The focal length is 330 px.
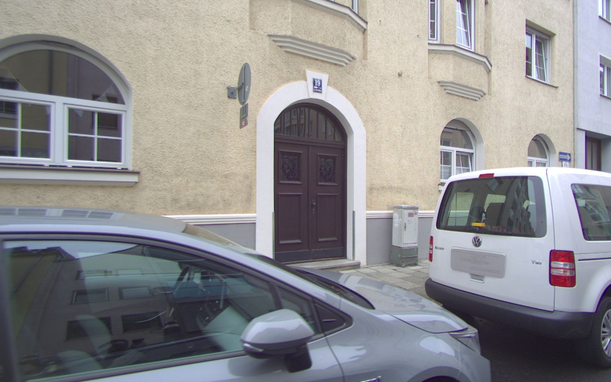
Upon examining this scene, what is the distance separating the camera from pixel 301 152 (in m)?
6.41

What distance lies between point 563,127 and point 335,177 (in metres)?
9.25

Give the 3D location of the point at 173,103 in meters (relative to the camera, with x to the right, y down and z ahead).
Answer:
(-1.96, -1.25, 5.00)

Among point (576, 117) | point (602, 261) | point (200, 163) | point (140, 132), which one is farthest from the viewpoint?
point (576, 117)

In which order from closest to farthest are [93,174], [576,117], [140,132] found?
1. [93,174]
2. [140,132]
3. [576,117]

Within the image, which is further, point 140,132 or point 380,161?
point 380,161

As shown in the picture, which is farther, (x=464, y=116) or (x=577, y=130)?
(x=577, y=130)

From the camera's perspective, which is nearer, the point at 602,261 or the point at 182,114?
the point at 602,261

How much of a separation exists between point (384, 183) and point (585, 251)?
4.27 metres

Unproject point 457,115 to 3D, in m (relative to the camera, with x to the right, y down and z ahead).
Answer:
(3.84, -1.84, 8.32)

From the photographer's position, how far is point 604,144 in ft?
41.6

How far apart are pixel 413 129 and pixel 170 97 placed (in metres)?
5.10

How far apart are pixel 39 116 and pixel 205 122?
6.39 m

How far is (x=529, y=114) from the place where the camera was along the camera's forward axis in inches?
392

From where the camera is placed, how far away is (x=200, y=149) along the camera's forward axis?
5218 millimetres

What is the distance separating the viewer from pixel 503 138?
30.2 ft

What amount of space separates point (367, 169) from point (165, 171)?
382 centimetres

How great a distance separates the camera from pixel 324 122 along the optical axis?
8.00m

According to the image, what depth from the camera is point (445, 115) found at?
806 centimetres

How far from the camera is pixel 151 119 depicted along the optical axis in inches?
191

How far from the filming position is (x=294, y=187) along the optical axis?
6223 mm

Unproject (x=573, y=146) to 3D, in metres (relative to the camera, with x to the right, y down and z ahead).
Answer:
(9.11, -1.45, 11.08)

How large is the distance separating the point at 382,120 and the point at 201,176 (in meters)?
3.87
